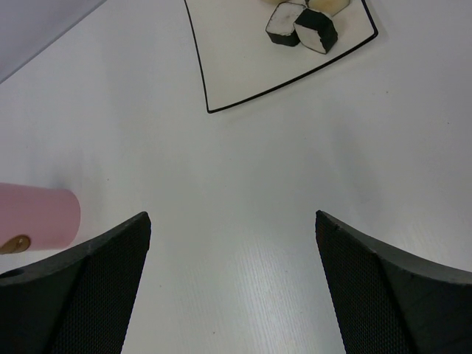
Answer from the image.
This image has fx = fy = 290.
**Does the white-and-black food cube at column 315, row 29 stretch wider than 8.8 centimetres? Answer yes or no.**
no

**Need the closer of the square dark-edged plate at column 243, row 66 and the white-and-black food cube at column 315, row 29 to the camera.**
white-and-black food cube

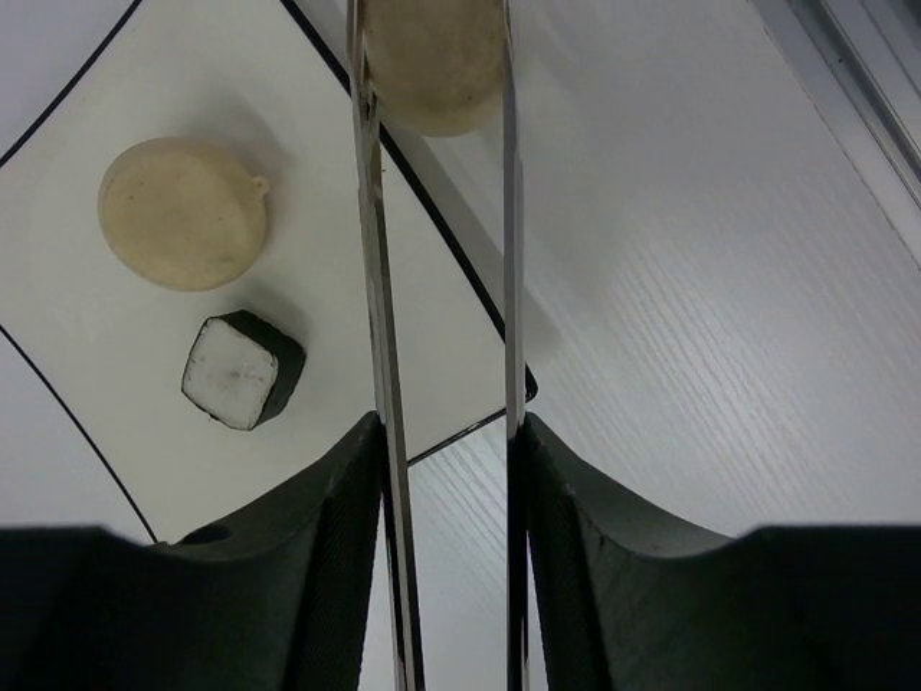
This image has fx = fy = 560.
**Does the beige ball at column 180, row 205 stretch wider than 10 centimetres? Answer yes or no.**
no

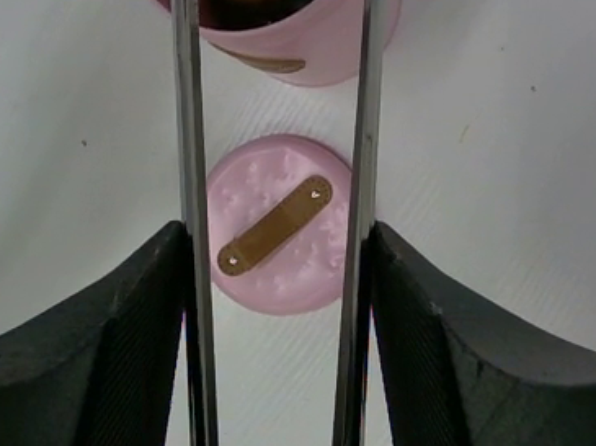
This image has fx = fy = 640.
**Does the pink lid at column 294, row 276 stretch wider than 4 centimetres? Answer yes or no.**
yes

